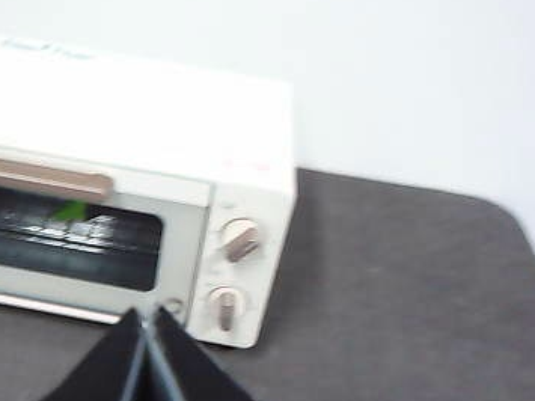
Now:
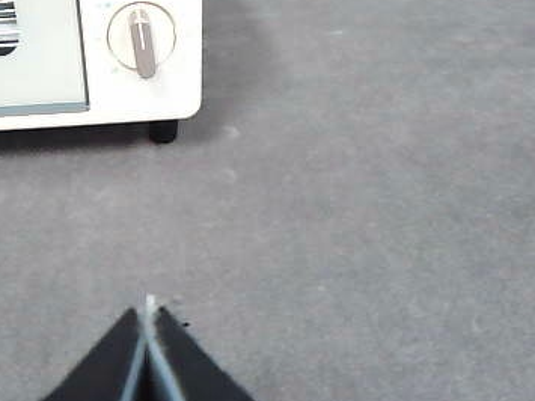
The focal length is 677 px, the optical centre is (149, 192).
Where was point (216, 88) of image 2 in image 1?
[272, 305]
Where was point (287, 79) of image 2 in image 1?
[323, 309]
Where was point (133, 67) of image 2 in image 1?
[218, 316]
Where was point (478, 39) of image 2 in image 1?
[472, 306]
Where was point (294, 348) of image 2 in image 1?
out of view
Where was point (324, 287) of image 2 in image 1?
out of view
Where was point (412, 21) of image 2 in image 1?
[431, 273]
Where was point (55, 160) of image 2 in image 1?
hidden
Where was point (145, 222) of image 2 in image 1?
out of view
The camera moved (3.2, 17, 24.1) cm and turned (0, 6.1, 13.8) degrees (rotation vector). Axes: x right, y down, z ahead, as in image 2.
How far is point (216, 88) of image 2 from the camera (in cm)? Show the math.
Match in image 1: (272, 305)
Lens distortion: small
Corrected for the turn = (272, 305) rotated by (0, -6.1, -13.8) degrees = (222, 280)
Disparity in y = 280 - 88 = 192 px
Pixels from centre = 280 - 192 = 88 px
Depth = (focal length × move down - pixels from centre × move ahead) / disparity = (677 × 17 - 88 × 24.1) / 192 = (11509 - 2120.8) / 192 = 9388.2 / 192 = 48.9 cm
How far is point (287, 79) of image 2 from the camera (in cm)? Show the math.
Match in image 1: (323, 309)
Lens distortion: small
Corrected for the turn = (323, 309) rotated by (0, -6.1, -13.8) degrees = (271, 271)
Disparity in y = 271 - 79 = 192 px
Pixels from centre = 271 - 192 = 79 px
Depth = (focal length × move down - pixels from centre × move ahead) / disparity = (677 × 17 - 79 × 24.1) / 192 = (11509 - 1903.9) / 192 = 9605.1 / 192 = 50.0 cm
